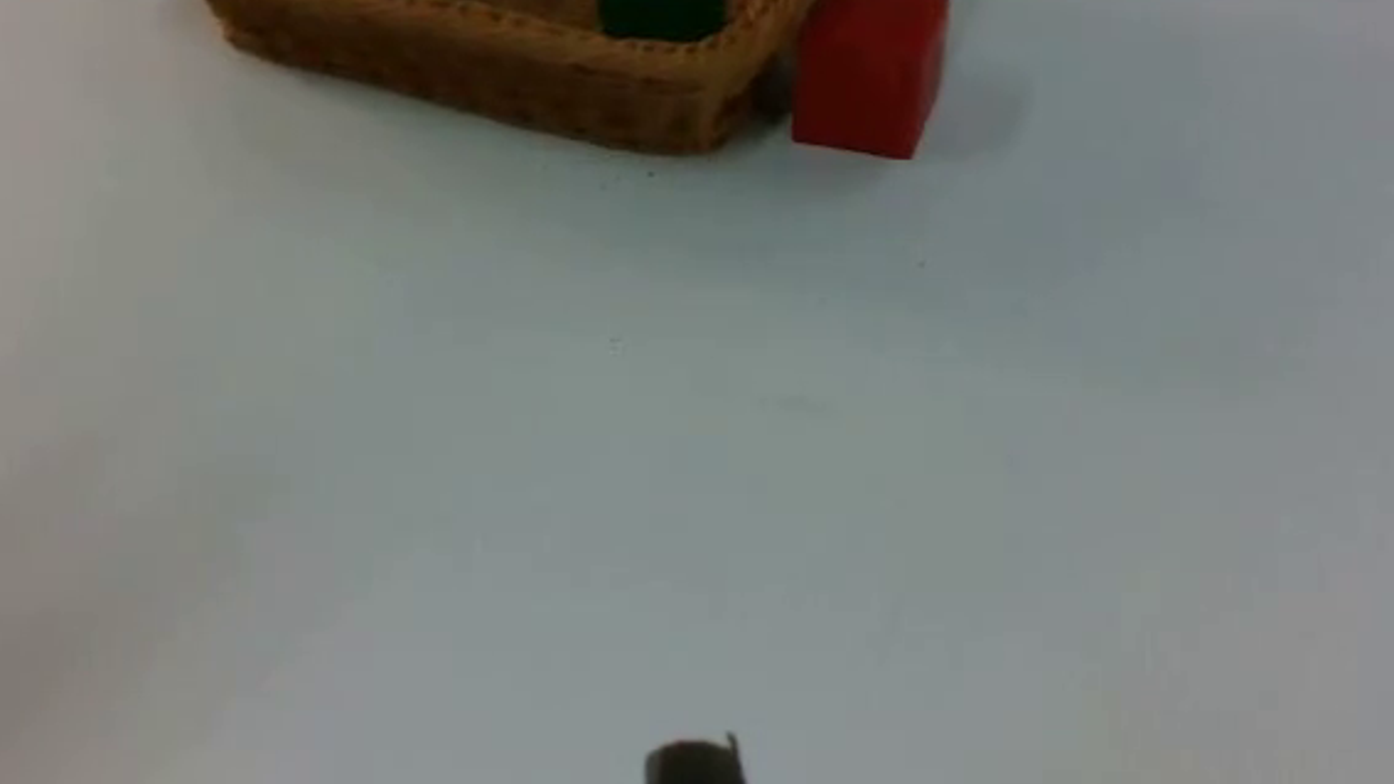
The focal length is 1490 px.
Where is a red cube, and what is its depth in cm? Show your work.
Location: (869, 52)
Endpoints: (796, 54), (940, 73)
Size in pixels = √((940 − 796)² + (73 − 54)²) = 145 px
Real size ≈ 5.7 cm
Depth = focal length × real size / size in pixels = 1490 × 5.7 / 145 = 58.6 cm
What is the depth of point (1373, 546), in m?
0.461
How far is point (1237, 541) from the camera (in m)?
0.466
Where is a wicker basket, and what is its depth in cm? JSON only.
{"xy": [502, 40], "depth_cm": 55.9}
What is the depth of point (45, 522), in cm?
50.3
